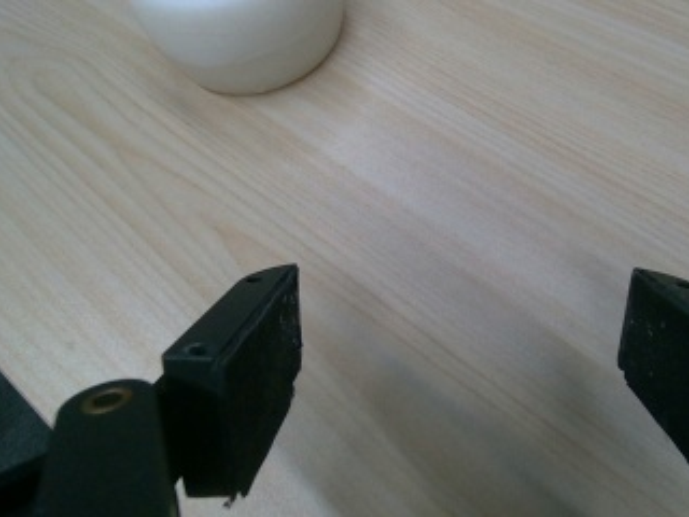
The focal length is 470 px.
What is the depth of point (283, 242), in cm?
13.9
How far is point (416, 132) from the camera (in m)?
0.150
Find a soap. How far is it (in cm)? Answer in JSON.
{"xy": [242, 37], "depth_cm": 13.4}
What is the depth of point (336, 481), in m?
0.114
